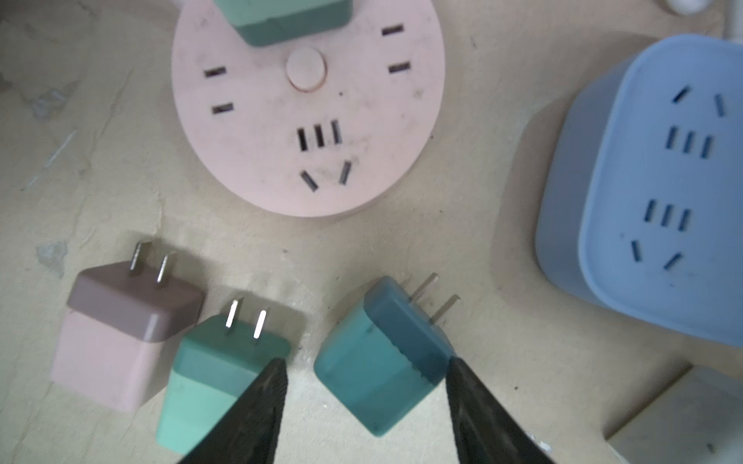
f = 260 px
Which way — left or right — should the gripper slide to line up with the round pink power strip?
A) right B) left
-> B
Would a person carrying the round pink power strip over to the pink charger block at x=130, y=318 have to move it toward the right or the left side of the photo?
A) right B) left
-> B
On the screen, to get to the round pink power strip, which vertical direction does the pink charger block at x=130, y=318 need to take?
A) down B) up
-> B
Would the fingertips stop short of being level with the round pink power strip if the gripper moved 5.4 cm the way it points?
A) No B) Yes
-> A
